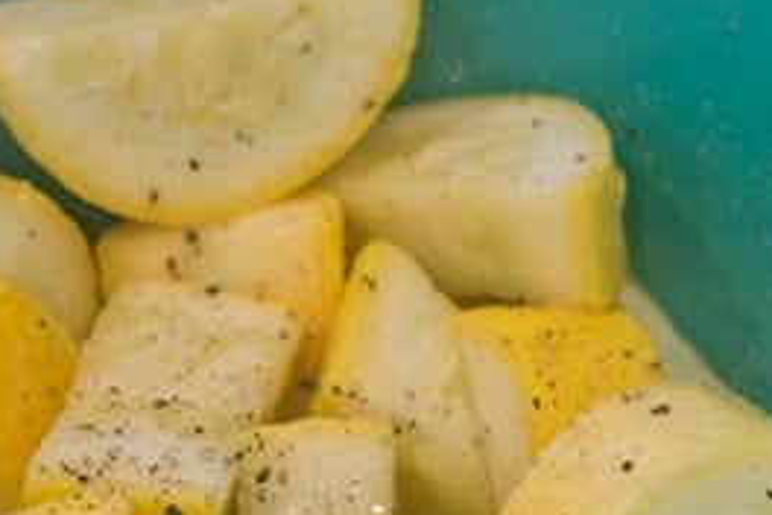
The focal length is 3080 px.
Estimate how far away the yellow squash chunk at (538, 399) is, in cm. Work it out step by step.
Edges: (467, 380), (662, 380)
True size ~ 1.9 cm
Size in pixels = 662 - 467 = 195 px
Depth = focal length * true size / size in pixels = 3080 * 1.9 / 195 = 30.0 cm
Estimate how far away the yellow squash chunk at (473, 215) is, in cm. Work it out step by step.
Edges: (321, 186), (626, 186)
True size ~ 3.2 cm
Size in pixels = 626 - 321 = 305 px
Depth = focal length * true size / size in pixels = 3080 * 3.2 / 305 = 32.3 cm
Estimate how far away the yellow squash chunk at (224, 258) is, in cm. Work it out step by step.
Edges: (96, 264), (347, 264)
True size ~ 2.6 cm
Size in pixels = 347 - 96 = 251 px
Depth = focal length * true size / size in pixels = 3080 * 2.6 / 251 = 31.9 cm
